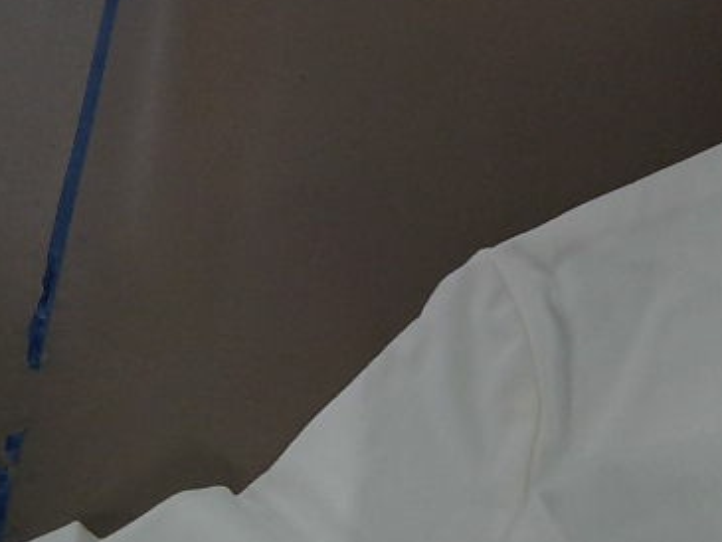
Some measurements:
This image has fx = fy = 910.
The spot at pixel (325,517) is at a depth of 34.5 cm.
Of the spot at pixel (129,93) and the spot at pixel (491,499), the more remote from the camera is the spot at pixel (129,93).
The spot at pixel (143,97) appears at a camera distance of 45.1 cm.
